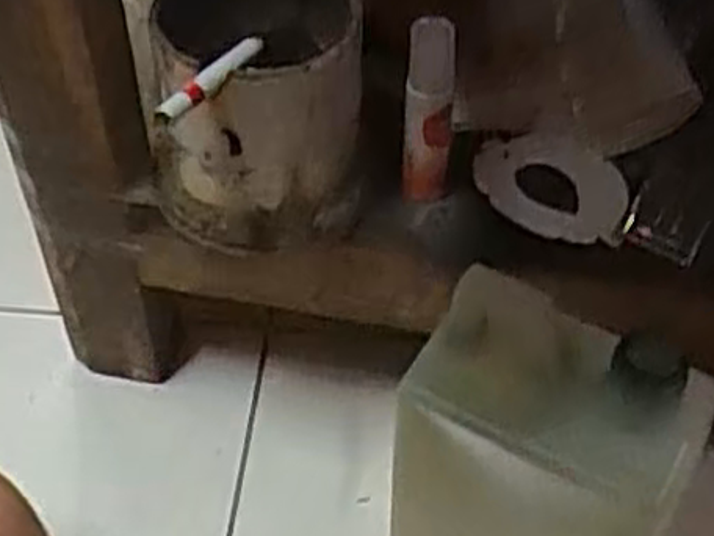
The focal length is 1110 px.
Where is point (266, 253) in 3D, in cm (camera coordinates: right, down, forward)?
(-3.8, -0.6, 47.4)

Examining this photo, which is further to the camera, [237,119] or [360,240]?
[360,240]

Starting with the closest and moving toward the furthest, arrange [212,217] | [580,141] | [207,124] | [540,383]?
[540,383], [207,124], [212,217], [580,141]

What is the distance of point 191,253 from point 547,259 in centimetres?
15.7

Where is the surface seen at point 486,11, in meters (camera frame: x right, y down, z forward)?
(0.066, -0.130, 0.561)

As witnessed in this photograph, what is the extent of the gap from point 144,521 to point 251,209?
0.195 m

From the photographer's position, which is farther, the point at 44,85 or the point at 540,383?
the point at 44,85

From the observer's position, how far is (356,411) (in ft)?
1.864

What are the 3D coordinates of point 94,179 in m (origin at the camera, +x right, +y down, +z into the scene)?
(-0.116, -0.039, 0.495)

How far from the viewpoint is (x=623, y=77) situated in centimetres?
51.9

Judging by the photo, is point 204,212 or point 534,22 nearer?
point 204,212

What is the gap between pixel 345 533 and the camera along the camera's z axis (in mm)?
542

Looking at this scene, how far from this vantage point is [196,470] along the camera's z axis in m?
0.562

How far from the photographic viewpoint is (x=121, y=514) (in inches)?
22.17

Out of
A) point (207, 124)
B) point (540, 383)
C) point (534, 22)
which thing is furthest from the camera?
point (534, 22)

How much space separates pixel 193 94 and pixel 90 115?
0.090m

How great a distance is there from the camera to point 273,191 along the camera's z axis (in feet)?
1.458

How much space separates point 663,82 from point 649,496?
0.798ft

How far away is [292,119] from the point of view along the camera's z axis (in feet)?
1.412

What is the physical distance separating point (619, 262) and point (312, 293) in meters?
0.137

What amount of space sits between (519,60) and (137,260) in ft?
0.709

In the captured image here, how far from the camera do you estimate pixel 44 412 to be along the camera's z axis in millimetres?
600

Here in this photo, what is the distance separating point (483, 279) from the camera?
0.359 meters
